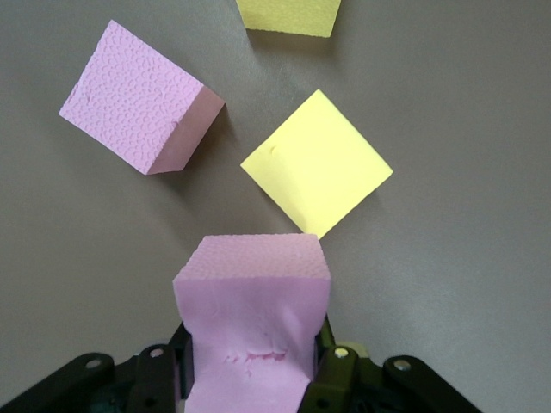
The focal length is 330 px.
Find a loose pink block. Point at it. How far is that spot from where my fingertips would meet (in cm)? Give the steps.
Where the fingertips would meet: at (257, 336), depth: about 16.4 cm
Loose pink block: at (139, 96), depth: about 18.2 cm
Forward = object depth - fingertip depth = 18.2 - 16.4 = 1.8 cm
Right of the fingertips: about -6.6 cm
Down from the fingertips: about -12.4 cm
Straight-line distance = sqrt(forward^2 + right^2 + down^2) = sqrt(1.8^2 + (-6.6)^2 + (-12.4)^2) = 14.2 cm
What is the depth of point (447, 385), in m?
0.097
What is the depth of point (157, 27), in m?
0.235
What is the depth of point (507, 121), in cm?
23.6
